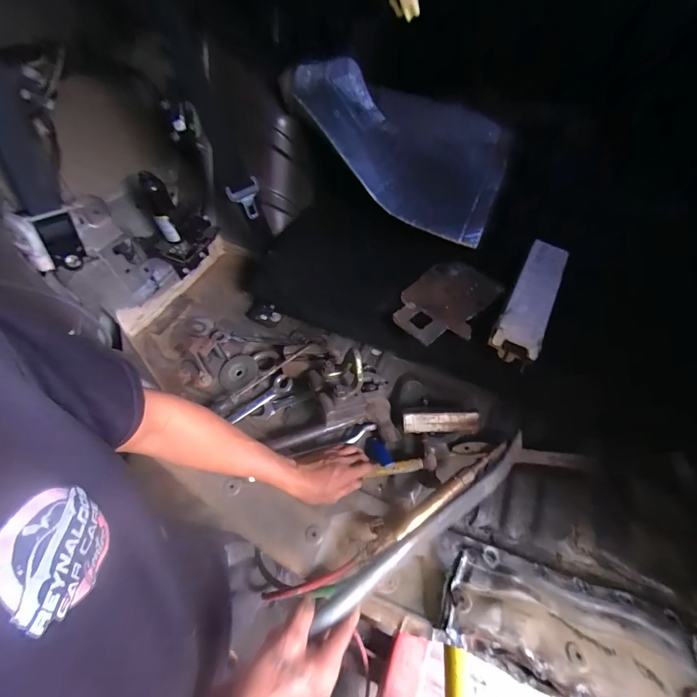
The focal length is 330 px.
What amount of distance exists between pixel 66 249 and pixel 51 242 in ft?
0.068

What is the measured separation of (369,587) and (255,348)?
51.8 centimetres

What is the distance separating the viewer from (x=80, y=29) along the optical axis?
646 millimetres

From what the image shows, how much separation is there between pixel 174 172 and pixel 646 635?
1.346 meters

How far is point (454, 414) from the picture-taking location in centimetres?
61.5

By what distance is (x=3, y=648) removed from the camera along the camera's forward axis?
17.3cm

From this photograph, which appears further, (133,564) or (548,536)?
(548,536)

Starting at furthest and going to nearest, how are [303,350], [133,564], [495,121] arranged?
[495,121] > [303,350] > [133,564]

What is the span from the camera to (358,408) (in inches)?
24.03

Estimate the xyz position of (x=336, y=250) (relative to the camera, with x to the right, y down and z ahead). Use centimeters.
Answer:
(-3.6, -28.8, 96.9)

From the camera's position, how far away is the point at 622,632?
0.487 meters

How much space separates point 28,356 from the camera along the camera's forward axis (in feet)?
0.785

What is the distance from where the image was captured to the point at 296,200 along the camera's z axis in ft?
2.956

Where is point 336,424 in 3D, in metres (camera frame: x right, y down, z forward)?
(-0.022, 0.143, 0.627)

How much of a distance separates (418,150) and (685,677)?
133.8 cm

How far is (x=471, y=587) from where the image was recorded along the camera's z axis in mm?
507

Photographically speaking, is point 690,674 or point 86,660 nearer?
point 86,660

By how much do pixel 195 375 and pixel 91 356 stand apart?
1.376ft

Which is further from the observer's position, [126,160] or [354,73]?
[354,73]

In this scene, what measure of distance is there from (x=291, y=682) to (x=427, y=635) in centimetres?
26.5

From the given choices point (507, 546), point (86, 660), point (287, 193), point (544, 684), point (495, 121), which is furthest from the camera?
point (495, 121)

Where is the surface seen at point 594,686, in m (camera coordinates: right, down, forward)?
(0.336, 0.462, 0.452)

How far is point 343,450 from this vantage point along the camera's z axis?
595 millimetres
